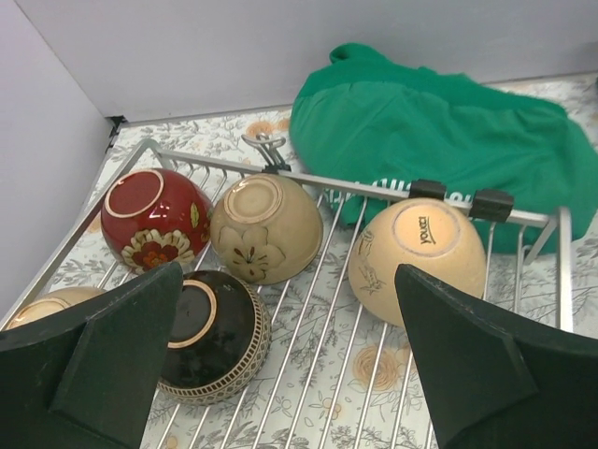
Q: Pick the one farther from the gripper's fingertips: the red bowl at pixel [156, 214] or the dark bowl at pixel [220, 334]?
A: the red bowl
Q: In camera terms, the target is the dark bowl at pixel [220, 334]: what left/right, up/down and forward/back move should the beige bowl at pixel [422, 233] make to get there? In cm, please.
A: left: 14.9 cm / down: 7.4 cm / back: 0.4 cm
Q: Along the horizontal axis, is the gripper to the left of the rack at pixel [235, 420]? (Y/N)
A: N
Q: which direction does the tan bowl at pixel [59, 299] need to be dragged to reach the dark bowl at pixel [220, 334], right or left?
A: right
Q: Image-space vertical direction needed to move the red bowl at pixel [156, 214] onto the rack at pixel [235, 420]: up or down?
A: down
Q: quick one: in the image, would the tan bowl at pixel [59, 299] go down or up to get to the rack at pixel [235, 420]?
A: down
